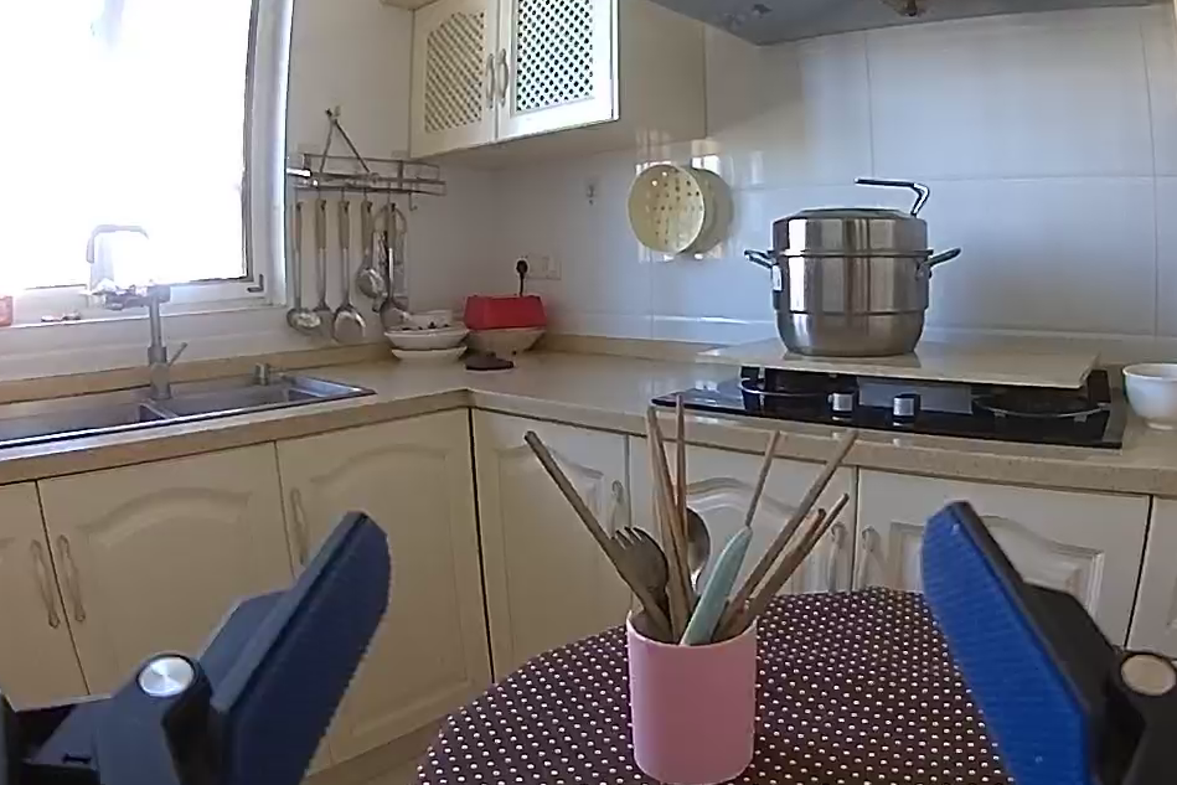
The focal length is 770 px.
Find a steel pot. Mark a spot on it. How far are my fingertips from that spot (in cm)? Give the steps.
Where the fingertips would meet: pixel (654, 513), depth ~ 13.1 cm
Steel pot: pixel (851, 278), depth ~ 121.0 cm
Ahead = object depth - fingertip depth = 121.0 - 13.1 = 107.9 cm
Right of the fingertips ~ 31.7 cm
Down from the fingertips ~ -9.3 cm
Straight-line distance = sqrt(ahead**2 + right**2 + down**2) = sqrt(107.9**2 + 31.7**2 + (-9.3)**2) = 112.8 cm
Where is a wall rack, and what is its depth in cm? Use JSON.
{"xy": [367, 181], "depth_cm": 187.3}
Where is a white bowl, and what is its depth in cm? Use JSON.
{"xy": [1170, 392], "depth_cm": 87.4}
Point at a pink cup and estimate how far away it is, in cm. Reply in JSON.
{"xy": [692, 701], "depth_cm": 41.2}
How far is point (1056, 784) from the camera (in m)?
0.067
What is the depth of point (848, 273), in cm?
121.1
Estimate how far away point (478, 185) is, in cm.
214.3
